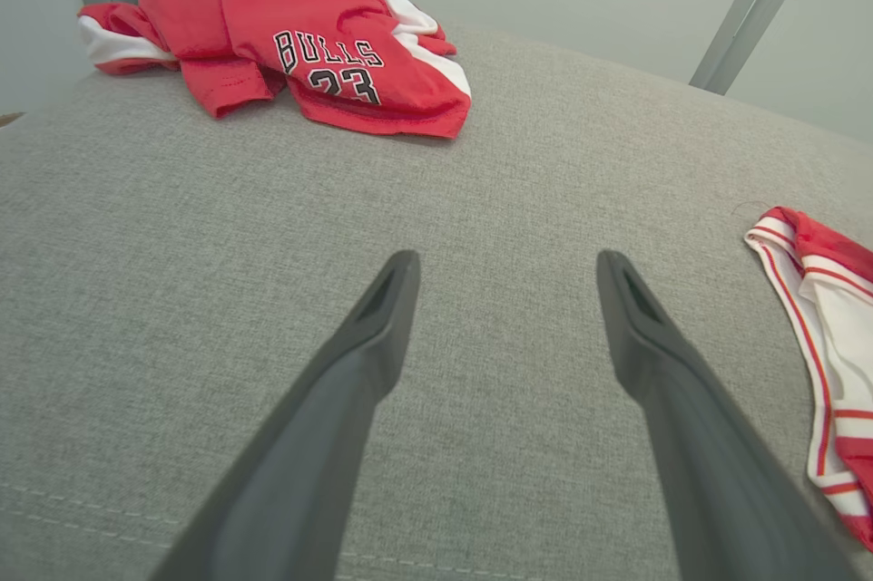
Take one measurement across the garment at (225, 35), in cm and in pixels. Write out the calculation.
True span ≈ 23.4 cm
Edges: (79, 20), (448, 58)
Apparent span = sqrt((448 - 79)^2 + (58 - 20)^2) = 371 px
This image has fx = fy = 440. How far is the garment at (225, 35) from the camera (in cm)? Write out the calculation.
Distance from the camera = focal length * true span / apparent span = 440 * 23.4 / 371 = 27.8 cm
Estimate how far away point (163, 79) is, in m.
0.27
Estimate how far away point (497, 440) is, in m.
0.17
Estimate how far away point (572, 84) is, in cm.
38.1
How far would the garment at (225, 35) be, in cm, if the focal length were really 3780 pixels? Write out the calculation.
Distance from the camera = focal length * true span / apparent span = 3780 * 23.4 / 371 = 238.4 cm
